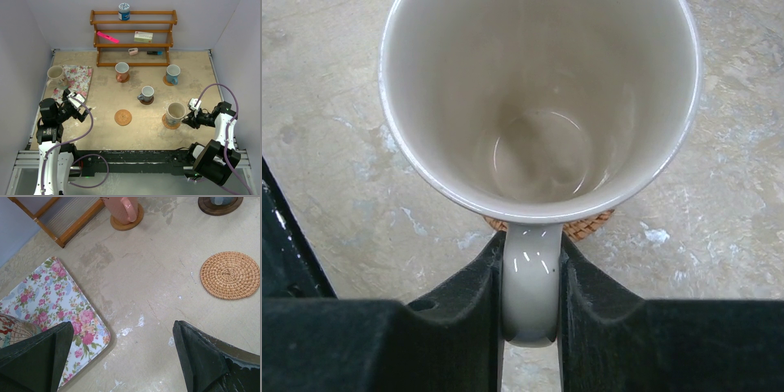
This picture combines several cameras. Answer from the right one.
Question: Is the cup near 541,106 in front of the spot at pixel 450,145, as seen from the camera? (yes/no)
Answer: No

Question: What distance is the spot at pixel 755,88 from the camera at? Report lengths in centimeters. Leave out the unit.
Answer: 24.2

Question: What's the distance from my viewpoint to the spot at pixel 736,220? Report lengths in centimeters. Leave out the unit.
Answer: 23.1

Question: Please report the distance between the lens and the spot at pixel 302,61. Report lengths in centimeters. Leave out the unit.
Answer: 26.3

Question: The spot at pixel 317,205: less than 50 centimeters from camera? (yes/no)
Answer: Yes

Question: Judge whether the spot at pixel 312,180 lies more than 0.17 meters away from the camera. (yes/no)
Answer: Yes

